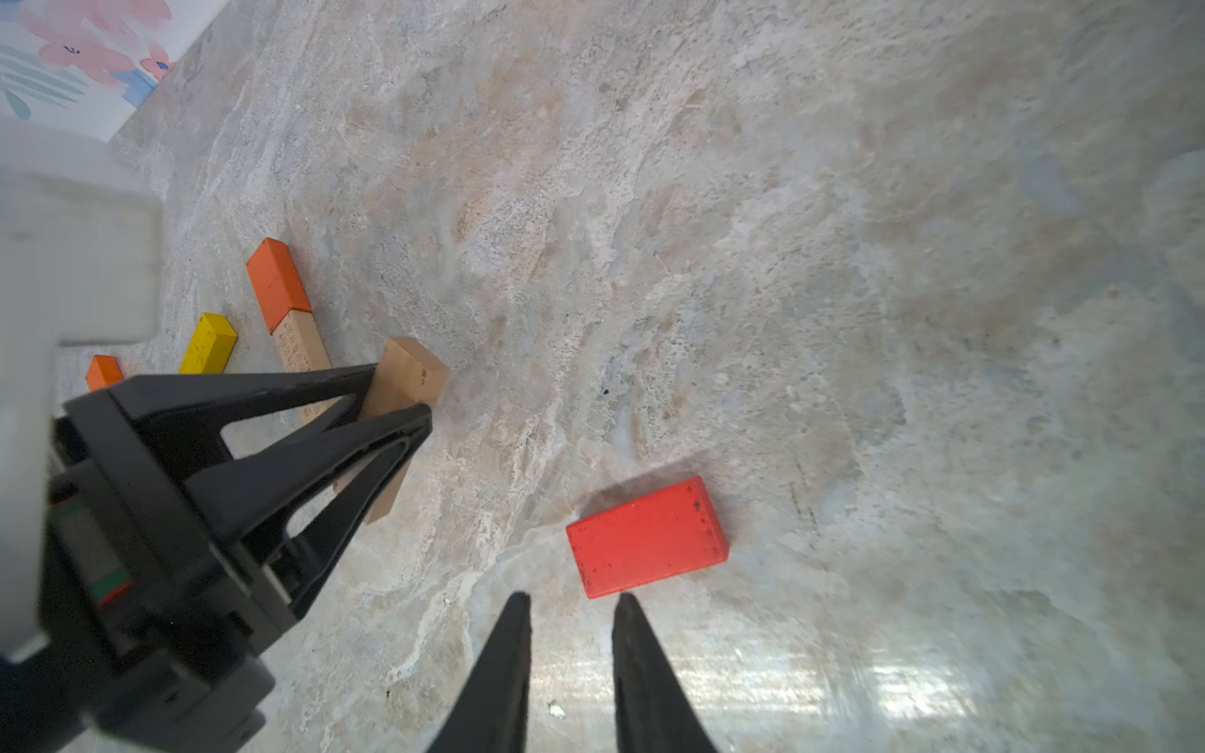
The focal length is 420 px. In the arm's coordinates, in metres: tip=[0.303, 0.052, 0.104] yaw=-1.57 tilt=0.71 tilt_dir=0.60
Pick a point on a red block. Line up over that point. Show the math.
Red block: at (654, 539)
Going straight down, the gripper lands at: (665, 534)
Offset right in the image ≈ -0.004 m
Offset up in the image ≈ -0.002 m
Image right, in the arm's axes = (cos(yaw), sin(yaw)) = (cos(-1.57), sin(-1.57)) = (0.001, -1.000)
Image up, in the arm's axes = (-sin(yaw), cos(yaw)) = (1.000, 0.001)
Move = offset right · image right + offset up · image up = -0.004 · (0.001, -1.000) + (-0.002) · (1.000, 0.001) = (-0.002, 0.004) m
New position = tip + move = (0.303, 0.052) + (-0.002, 0.004) = (0.301, 0.056) m
Length of the move = √((-0.002)² + 0.004²) = 0.004 m
Lined up before moving (within 0.02 m)? 0.004 < 0.02, so yes
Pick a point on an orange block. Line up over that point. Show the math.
Orange block: at (270, 268)
Going straight down, the gripper lands at: (665, 534)
Offset right in the image ≈ -0.271 m
Offset up in the image ≈ 0.138 m
Image right, in the arm's axes = (cos(yaw), sin(yaw)) = (cos(-1.57), sin(-1.57)) = (0.001, -1.000)
Image up, in the arm's axes = (-sin(yaw), cos(yaw)) = (1.000, 0.001)
Move = offset right · image right + offset up · image up = -0.271 · (0.001, -1.000) + 0.138 · (1.000, 0.001) = (0.138, 0.271) m
New position = tip + move = (0.303, 0.052) + (0.138, 0.271) = (0.441, 0.323) m
Length of the move = √(0.138² + 0.271²) = 0.304 m
Lined up before moving (within 0.02 m)? 0.304 ≥ 0.02, so no
